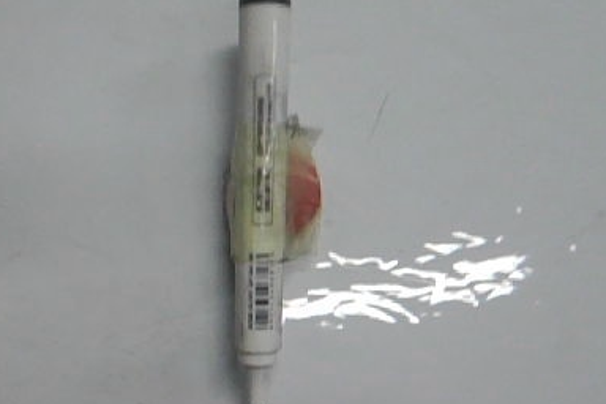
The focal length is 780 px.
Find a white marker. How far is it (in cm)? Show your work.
Pixel: (258, 207)
Edge pixels: (233, 201), (284, 202)
Apparent size = √((284 - 233)² + (202 - 201)²) = 51 px
True size ≈ 1.5 cm
Depth = focal length × true size / apparent size = 780 × 1.5 / 51 = 22.9 cm
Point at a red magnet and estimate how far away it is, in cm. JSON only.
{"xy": [303, 199], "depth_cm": 24.2}
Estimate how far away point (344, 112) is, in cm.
25.4
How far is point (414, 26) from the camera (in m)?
0.253
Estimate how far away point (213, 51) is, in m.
0.254
